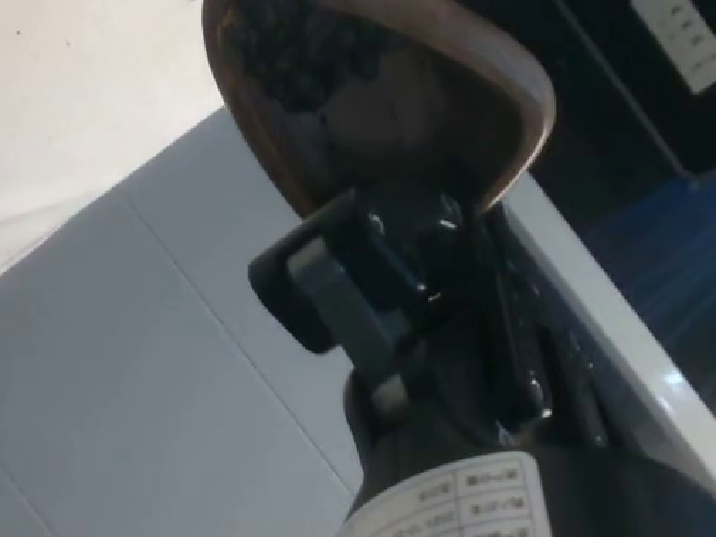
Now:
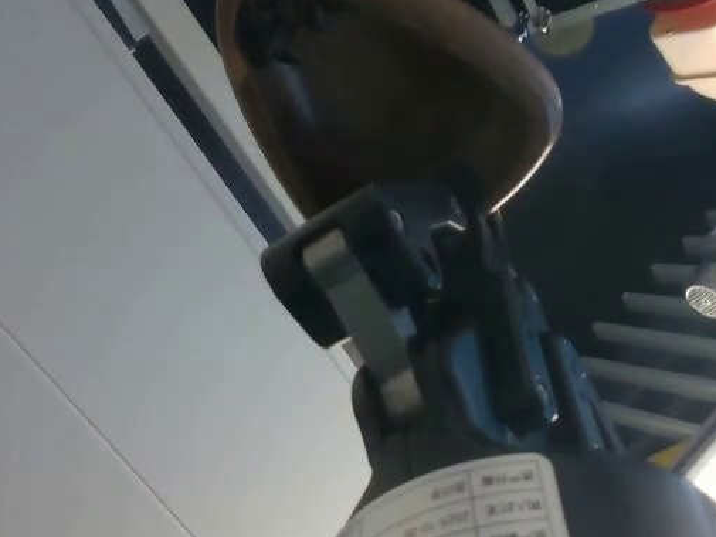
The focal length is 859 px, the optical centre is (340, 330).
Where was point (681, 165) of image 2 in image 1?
out of view
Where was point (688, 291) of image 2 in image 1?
out of view
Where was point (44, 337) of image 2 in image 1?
[332, 434]
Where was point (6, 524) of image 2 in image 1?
out of view
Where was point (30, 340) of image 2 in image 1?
[320, 436]
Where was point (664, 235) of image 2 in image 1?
out of view
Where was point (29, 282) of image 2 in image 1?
[320, 380]
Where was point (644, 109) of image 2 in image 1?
out of view
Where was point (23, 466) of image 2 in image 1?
out of view
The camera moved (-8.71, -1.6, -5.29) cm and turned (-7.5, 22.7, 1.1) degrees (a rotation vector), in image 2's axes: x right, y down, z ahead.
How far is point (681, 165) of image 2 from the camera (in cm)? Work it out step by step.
In image 1: out of view, so can't triangulate
Depth by eye ≈ 396.2 cm
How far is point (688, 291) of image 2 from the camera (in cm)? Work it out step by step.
In image 1: out of view, so can't triangulate
Depth by eye ≈ 244.7 cm
